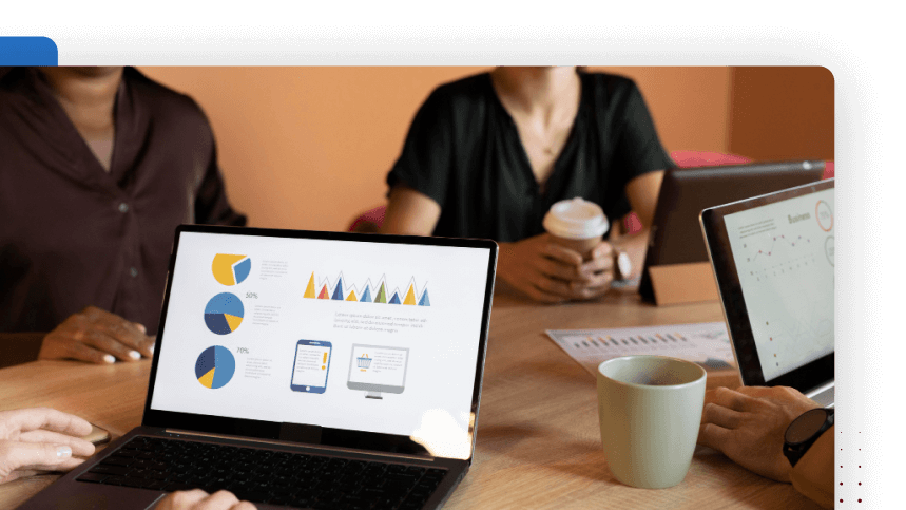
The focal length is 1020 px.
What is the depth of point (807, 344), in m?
1.055
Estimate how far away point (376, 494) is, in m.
0.845
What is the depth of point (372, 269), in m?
0.977
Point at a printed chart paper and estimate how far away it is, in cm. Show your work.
Pixel: (650, 341)
Opposite edges: (546, 333), (730, 345)
Size in the image = √((730 - 546)² + (345 - 333)²) = 184 px
Actual size ≈ 22.5 cm
Distance from the camera = focal length × actual size / size in the image = 1020 × 22.5 / 184 = 124.7 cm
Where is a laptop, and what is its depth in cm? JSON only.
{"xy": [304, 390], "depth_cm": 95.2}
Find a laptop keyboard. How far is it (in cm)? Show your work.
Pixel: (272, 477)
Opposite edges: (76, 477), (434, 490)
Size in the image = √((434 - 76)² + (490 - 477)²) = 358 px
Actual size ≈ 30.8 cm
Distance from the camera = focal length × actual size / size in the image = 1020 × 30.8 / 358 = 87.8 cm
